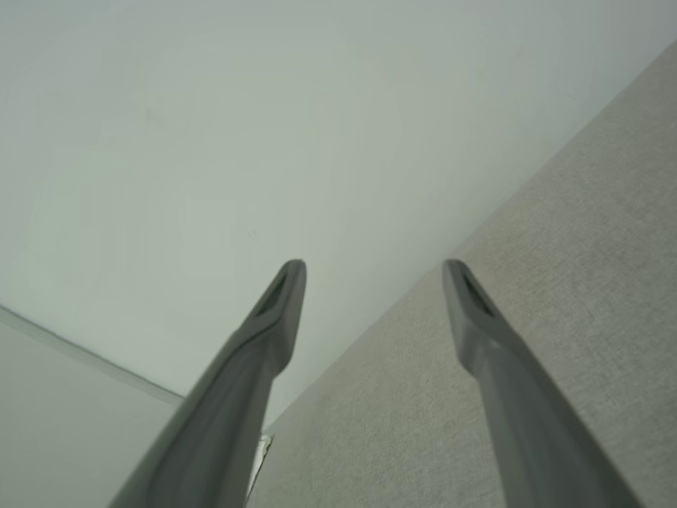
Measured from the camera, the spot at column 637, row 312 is 7.5 in away.
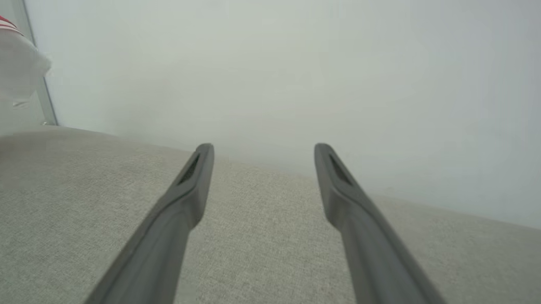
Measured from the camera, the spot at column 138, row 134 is 28.9 in away.
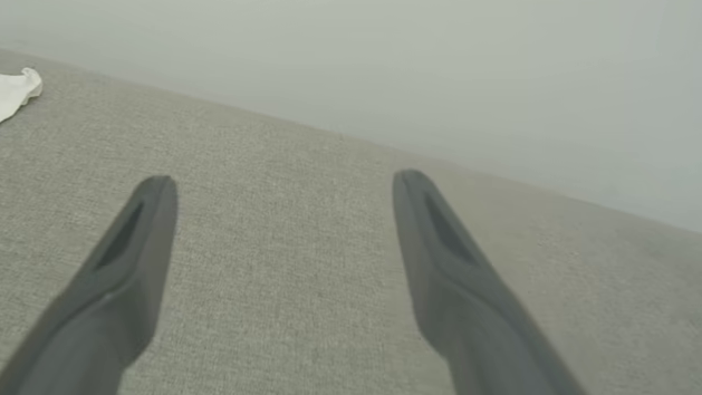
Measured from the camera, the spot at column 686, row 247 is 20.5 in away.
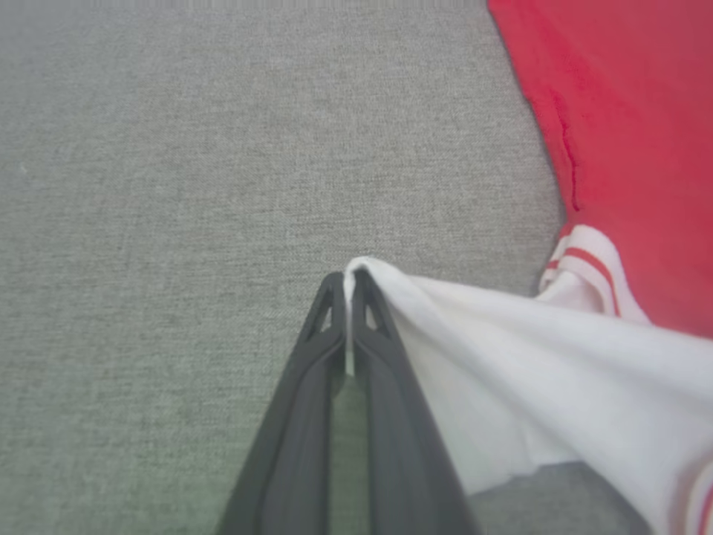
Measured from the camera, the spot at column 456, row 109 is 6.2 in away.
